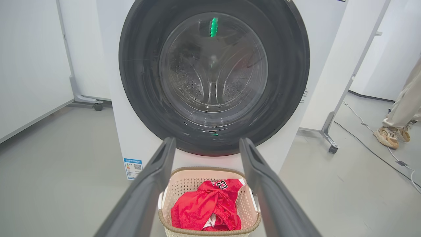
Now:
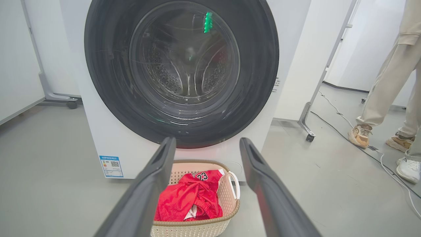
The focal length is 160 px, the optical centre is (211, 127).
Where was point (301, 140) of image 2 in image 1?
[323, 152]
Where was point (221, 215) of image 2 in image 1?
[239, 226]
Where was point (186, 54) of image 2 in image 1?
[209, 62]
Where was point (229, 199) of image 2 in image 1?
[248, 210]
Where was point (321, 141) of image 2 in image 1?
[345, 153]
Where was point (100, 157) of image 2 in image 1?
[124, 159]
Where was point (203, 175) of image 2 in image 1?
[222, 184]
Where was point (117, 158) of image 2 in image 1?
[140, 161]
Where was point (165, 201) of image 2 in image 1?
[185, 208]
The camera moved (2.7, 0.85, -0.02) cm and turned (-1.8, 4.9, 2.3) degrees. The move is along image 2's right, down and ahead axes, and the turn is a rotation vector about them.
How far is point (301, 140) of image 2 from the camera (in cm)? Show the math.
Match in image 1: (323, 152)
Lens distortion: small
With the camera's turn undone = (323, 152) rotated by (1.8, -4.9, -2.3) degrees = (304, 142)
Shift in x = 304 − 301 = 3 px, too small to triangulate
Estimated depth ≈ 109.5 cm
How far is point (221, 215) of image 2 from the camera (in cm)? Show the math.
Match in image 1: (239, 226)
Lens distortion: small
With the camera's turn undone = (239, 226) rotated by (1.8, -4.9, -2.3) degrees = (228, 217)
Shift in x = 228 − 221 = 7 px, too small to triangulate
Estimated depth ≈ 51.7 cm
